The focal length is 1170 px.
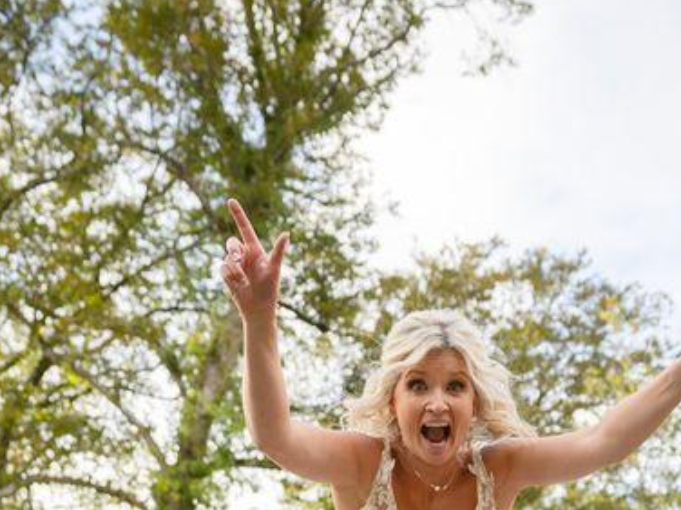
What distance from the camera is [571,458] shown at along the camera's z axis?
10.9 ft

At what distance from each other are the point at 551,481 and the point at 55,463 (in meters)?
11.6

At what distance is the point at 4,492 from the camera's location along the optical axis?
44.7ft

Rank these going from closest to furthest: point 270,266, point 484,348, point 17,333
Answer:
1. point 270,266
2. point 484,348
3. point 17,333

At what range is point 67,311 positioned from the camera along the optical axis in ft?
43.1

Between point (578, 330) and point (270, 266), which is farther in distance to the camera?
point (578, 330)

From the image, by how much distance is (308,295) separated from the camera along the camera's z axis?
1421 cm

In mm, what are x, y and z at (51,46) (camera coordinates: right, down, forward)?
(-3511, -2546, 14392)

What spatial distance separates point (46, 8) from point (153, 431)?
5248 mm

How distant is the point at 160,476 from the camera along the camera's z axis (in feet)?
42.1

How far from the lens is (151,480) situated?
13.9m

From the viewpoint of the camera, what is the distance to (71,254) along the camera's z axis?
13.1 meters

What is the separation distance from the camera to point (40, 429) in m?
14.2

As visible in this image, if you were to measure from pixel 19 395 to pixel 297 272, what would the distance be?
3668mm

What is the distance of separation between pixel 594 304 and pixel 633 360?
1068mm

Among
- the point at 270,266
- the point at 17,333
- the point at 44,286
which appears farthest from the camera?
the point at 17,333

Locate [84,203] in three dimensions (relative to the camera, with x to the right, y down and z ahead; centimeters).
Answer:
(-302, -61, 1399)

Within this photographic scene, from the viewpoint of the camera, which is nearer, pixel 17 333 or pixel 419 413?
pixel 419 413

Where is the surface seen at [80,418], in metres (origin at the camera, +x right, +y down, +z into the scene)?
(-3.04, 1.92, 13.92)

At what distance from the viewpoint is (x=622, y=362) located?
17104mm

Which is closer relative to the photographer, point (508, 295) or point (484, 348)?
point (484, 348)

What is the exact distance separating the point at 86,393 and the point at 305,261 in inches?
134

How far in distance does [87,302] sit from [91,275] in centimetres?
66
